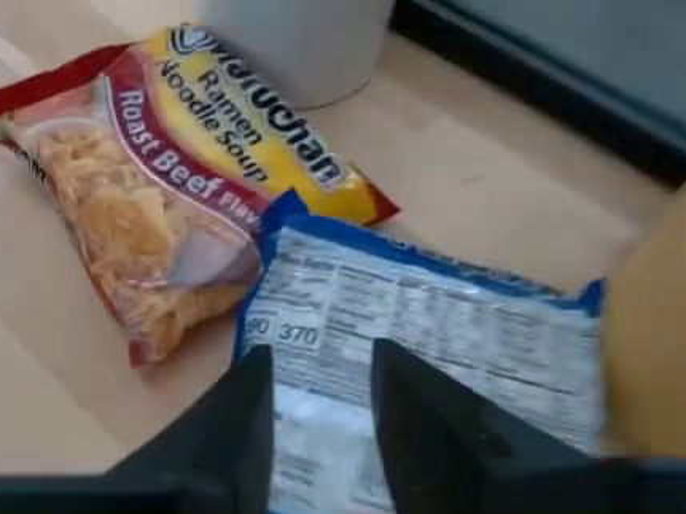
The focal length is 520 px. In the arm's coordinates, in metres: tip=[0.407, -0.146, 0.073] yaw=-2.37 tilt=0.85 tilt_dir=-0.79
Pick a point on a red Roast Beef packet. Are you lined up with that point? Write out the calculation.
Red Roast Beef packet: at (166, 198)
Spot straight below the gripper: (307, 429)
Gap right in the image ≈ -0.049 m
Gap up in the image ≈ 0.082 m
Image right, in the arm's axes = (cos(yaw), sin(yaw)) = (cos(-2.37), sin(-2.37)) = (-0.717, -0.697)
Image up, in the arm's axes = (-sin(yaw), cos(yaw)) = (0.697, -0.717)
Move = gap right * image right + gap up * image up = -0.049 * (-0.717, -0.697) + 0.082 * (0.697, -0.717) = (0.092, -0.025) m
Target = tip + move = (0.407, -0.146) + (0.092, -0.025) = (0.499, -0.171) m
Distance to move = sqrt(0.092^2 + (-0.025)^2) = 0.095 m
Lined up (within 0.02 m)? 0.095 >= 0.02, so no
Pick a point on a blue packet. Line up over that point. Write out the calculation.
Blue packet: at (476, 338)
Spot straight below the gripper: (307, 429)
Gap right in the image ≈ 0.055 m
Gap up in the image ≈ 0.029 m
Image right, in the arm's axes = (cos(yaw), sin(yaw)) = (cos(-2.37), sin(-2.37)) = (-0.717, -0.697)
Image up, in the arm's axes = (-sin(yaw), cos(yaw)) = (0.697, -0.717)
Move = gap right * image right + gap up * image up = 0.055 * (-0.717, -0.697) + 0.029 * (0.697, -0.717) = (-0.019, -0.059) m
Target = tip + move = (0.407, -0.146) + (-0.019, -0.059) = (0.388, -0.205) m
Distance to move = sqrt((-0.019)^2 + (-0.059)^2) = 0.062 m
Lined up already (within 0.02 m)? 0.062 >= 0.02, so no
